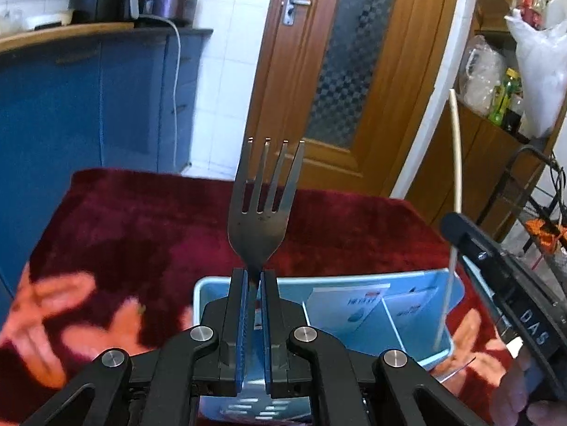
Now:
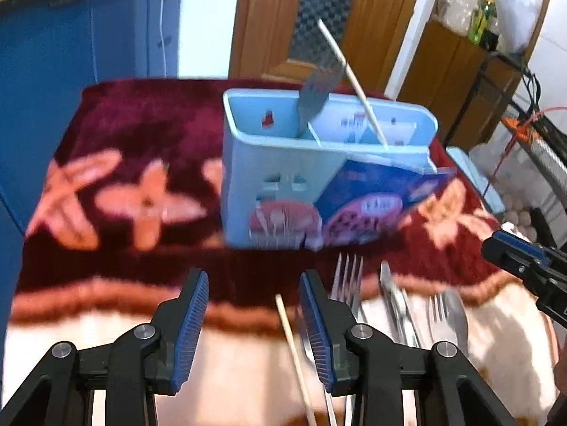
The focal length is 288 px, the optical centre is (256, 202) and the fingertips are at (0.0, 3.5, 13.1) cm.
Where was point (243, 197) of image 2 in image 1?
[213, 401]
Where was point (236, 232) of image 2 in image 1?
[208, 411]
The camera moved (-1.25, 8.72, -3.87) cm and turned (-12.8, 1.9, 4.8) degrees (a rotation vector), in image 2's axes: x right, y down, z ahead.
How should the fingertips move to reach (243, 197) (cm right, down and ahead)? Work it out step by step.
Same point in image 1: (213, 401)
Lens distortion: too large to triangulate
Depth by eye ≈ 19.5 cm
Right of the camera = (x - centre x) · depth / focal length = (243 - 256) · 19.5 / 288 = -0.9 cm
Down from the camera = (y - centre y) · depth / focal length = (197 - 202) · 19.5 / 288 = -0.3 cm
Offset = (right, down, depth) - fingertips = (-0.9, -0.3, 19.5) - (0.0, 3.5, 13.1) = (-0.9, -3.8, 6.4) cm
If I closed now, would that point be between the fingertips? no
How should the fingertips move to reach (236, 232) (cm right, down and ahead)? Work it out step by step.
Same point in image 1: (208, 411)
Lens distortion: too large to triangulate
Depth by eye ≈ 22.8 cm
Right of the camera = (x - centre x) · depth / focal length = (236 - 256) · 22.8 / 288 = -1.6 cm
Down from the camera = (y - centre y) · depth / focal length = (232 - 202) · 22.8 / 288 = 2.4 cm
Offset = (right, down, depth) - fingertips = (-1.6, 2.4, 22.8) - (0.0, 3.5, 13.1) = (-1.6, -1.1, 9.7) cm
If I closed now, would that point be between the fingertips? no
